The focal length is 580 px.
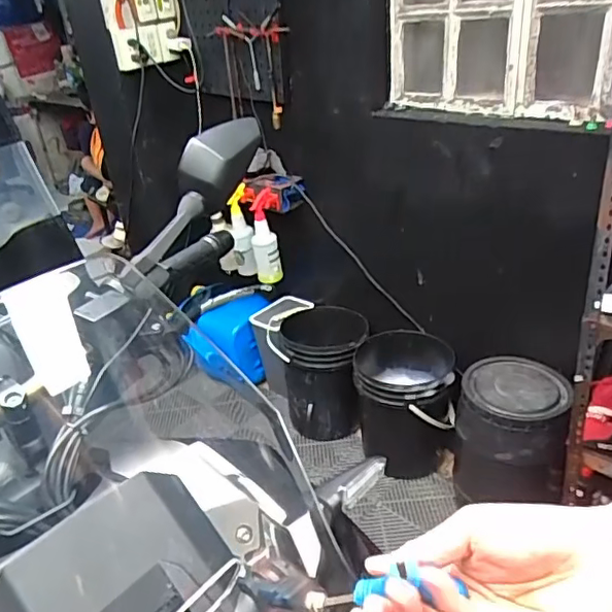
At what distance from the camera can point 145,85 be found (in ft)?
6.319

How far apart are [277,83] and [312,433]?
45.42 inches

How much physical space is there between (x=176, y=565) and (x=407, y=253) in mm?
1509

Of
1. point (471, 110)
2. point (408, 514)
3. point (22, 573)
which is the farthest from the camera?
point (408, 514)

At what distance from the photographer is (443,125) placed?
1549 mm

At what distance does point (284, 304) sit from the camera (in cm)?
220.1

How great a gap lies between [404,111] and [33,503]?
1.451 meters

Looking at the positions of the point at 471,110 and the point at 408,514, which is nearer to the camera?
the point at 471,110

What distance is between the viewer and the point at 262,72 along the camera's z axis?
1.758 metres

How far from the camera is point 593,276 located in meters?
1.076

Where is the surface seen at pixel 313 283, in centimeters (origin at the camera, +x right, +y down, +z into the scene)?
(2.5, -7.8, 202.8)

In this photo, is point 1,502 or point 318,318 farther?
point 318,318

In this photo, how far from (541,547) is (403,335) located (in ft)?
5.147

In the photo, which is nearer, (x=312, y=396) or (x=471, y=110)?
(x=471, y=110)

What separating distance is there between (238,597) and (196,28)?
1.825m

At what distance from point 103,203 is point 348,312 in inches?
53.41

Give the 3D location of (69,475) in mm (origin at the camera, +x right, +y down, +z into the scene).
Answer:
(-222, 159, 530)

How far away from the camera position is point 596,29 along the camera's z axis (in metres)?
1.282

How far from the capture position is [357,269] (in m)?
1.941

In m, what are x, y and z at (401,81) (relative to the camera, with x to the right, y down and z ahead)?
(0.268, -0.636, 1.655)

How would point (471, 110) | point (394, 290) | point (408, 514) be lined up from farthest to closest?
point (394, 290), point (408, 514), point (471, 110)

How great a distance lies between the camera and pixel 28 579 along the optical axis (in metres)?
0.357

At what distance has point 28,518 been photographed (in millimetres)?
497
